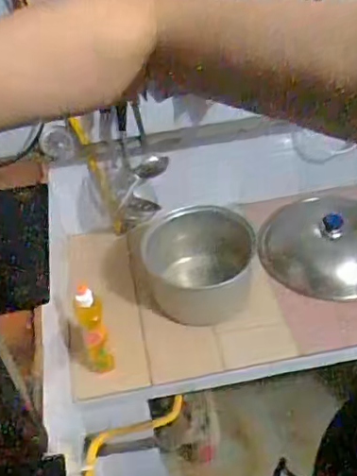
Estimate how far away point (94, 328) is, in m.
1.008
